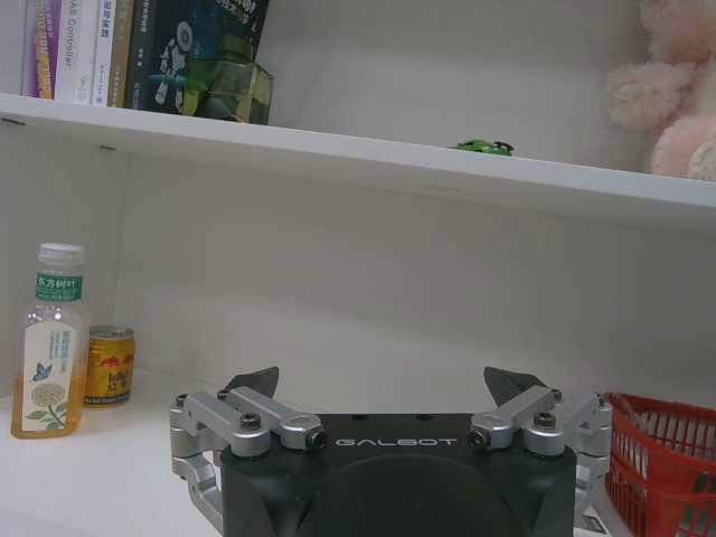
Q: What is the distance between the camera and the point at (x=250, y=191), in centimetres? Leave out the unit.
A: 63.3
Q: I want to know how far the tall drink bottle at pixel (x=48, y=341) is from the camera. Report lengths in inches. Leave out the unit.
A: 17.5
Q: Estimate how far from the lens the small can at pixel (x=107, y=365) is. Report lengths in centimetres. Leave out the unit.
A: 53.3
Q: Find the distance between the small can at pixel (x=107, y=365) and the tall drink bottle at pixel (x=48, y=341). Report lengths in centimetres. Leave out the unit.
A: 9.8
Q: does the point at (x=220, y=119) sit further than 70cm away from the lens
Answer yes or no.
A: No
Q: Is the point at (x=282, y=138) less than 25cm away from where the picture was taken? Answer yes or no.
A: No
